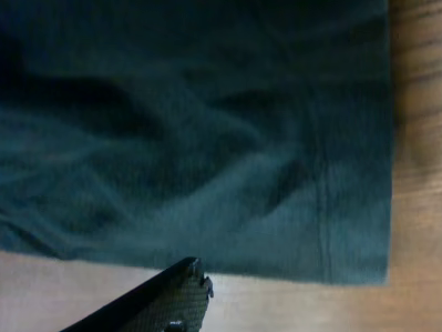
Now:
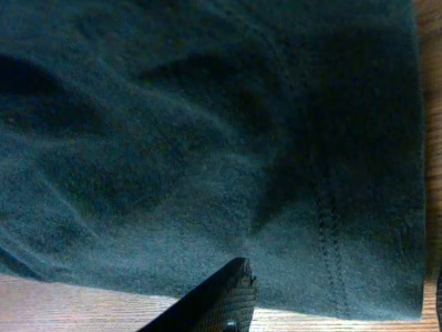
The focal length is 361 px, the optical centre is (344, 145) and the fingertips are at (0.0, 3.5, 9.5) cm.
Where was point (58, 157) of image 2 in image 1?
[109, 153]
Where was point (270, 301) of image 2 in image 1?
[268, 273]
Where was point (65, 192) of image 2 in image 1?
[110, 182]
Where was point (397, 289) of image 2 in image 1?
[369, 258]
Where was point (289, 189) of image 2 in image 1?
[298, 181]
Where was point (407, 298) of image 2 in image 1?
[376, 265]
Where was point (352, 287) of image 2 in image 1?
[337, 258]
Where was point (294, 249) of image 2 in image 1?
[294, 228]
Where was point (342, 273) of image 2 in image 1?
[330, 247]
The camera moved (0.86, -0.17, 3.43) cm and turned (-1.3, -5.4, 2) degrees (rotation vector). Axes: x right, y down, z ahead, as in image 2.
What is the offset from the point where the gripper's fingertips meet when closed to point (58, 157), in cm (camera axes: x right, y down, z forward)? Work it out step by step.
In image 1: (109, 153)
Lens distortion: small
With the camera's turn undone = (109, 153) rotated by (1.3, 5.4, -2) degrees = (155, 152)
Shift in x = 155 - 58 = 97 px
Pixels from centre = 155 - 344 = -189 px
Depth = (focal length * move right - pixels from centre * move ahead) / shift = (361 * 0.86 - (-189) * 3.43) / 97 = (310.46 - (-648.27)) / 97 = 958.73 / 97 = 9.9 cm
Right of the camera ≈ -8.0 cm
Down from the camera ≈ 0.3 cm
Offset = (right, down, depth) - fingertips = (-8.0, 0.3, 9.9) - (0.0, 3.5, 9.5) = (-8.0, -3.2, 0.4) cm
Between the fingers? no
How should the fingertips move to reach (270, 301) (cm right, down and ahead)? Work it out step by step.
In image 1: (268, 273)
Lens distortion: small
With the camera's turn undone = (268, 273) rotated by (1.3, 5.4, -2) degrees = (308, 264)
Shift in x = 308 - 270 = 38 px
Pixels from centre = 308 - 344 = -36 px
Depth = (focal length * move right - pixels from centre * move ahead) / shift = (361 * 0.86 - (-36) * 3.43) / 38 = (310.46 - (-123.48)) / 38 = 433.94 / 38 = 11.4 cm
Right of the camera = (x - centre x) * depth / focal length = (270 - 344) * 11.4 / 361 = -2.3 cm
Down from the camera = (y - centre y) * depth / focal length = (301 - 145) * 11.4 / 361 = 4.9 cm
Offset = (right, down, depth) - fingertips = (-2.3, 4.9, 11.4) - (0.0, 3.5, 9.5) = (-2.3, 1.4, 1.9) cm
Between the fingers? no
